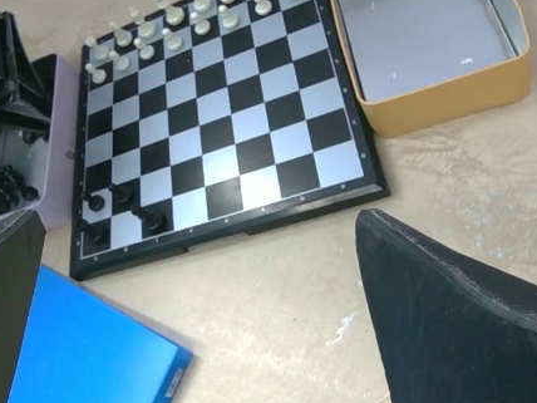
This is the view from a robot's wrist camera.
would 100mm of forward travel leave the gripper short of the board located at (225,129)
yes
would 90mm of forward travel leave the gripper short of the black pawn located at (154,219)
yes
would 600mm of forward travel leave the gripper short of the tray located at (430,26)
no
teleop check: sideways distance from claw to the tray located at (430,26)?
188mm to the right
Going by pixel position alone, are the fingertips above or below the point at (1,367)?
above
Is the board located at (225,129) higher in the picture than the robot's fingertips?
yes
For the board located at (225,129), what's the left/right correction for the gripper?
21mm to the right
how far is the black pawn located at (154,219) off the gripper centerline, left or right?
39mm to the left
